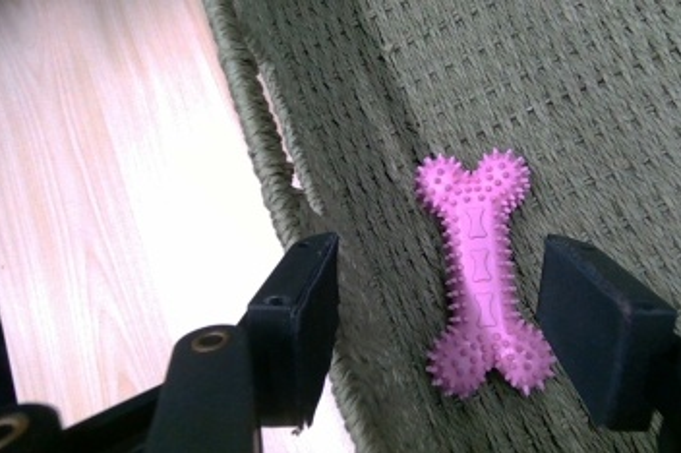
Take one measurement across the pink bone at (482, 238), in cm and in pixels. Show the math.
Physical size ≈ 9.7 cm
Opposite edges: (479, 164), (490, 371)
Size in the image = √((490 - 479)² + (371 - 164)²) = 207 px
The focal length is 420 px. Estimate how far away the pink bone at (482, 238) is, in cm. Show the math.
Depth = focal length · physical size / size in the image = 420 · 9.7 / 207 = 19.7 cm
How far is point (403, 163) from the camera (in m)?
0.240
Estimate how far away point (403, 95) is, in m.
0.249
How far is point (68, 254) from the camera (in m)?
0.271
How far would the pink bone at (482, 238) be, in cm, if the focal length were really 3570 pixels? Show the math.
Depth = focal length · physical size / size in the image = 3570 · 9.7 / 207 = 167.3 cm
